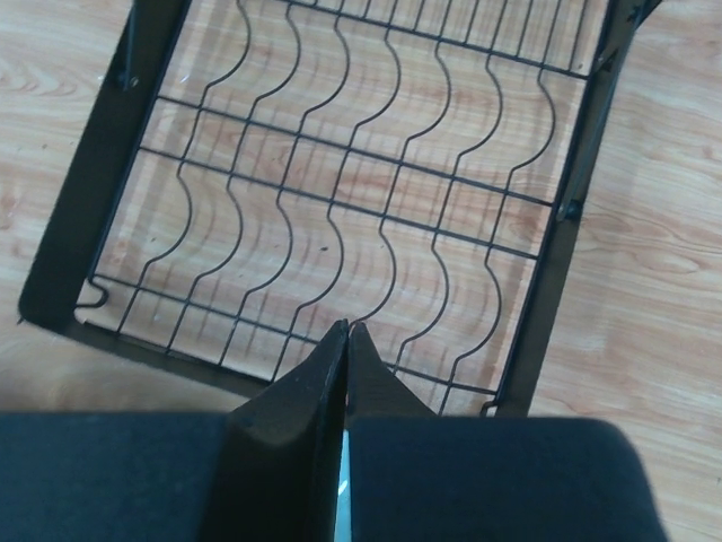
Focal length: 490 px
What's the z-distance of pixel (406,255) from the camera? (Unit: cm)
33.4 centimeters, roughly.
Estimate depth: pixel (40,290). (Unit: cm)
Its depth is about 28.4 centimeters.
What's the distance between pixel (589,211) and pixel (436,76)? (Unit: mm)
Around 143 millimeters.
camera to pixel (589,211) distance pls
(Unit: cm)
Roughly 33.0 centimeters.
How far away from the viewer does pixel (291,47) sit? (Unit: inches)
Roughly 13.9 inches.
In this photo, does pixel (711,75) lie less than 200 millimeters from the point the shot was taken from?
No
